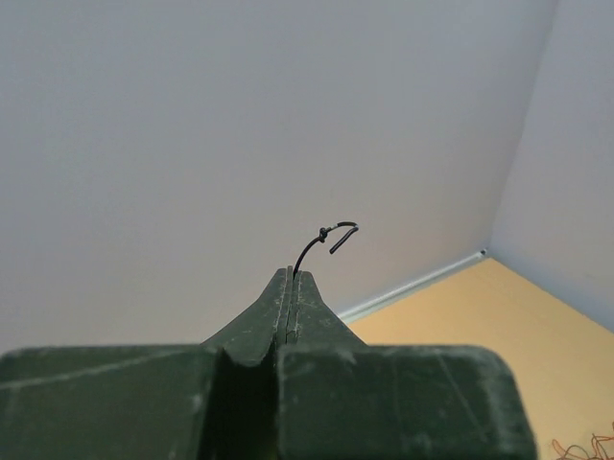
Question: Find out if pixel (116, 439) is farther than 0.05 m from the camera
(yes/no)
Answer: no

Question: How far back from the lens is pixel (201, 366), in metres?
Answer: It's about 0.035 m away.

Question: depth of pixel (415, 441)
(in metres)
Answer: Estimated at 0.029 m.

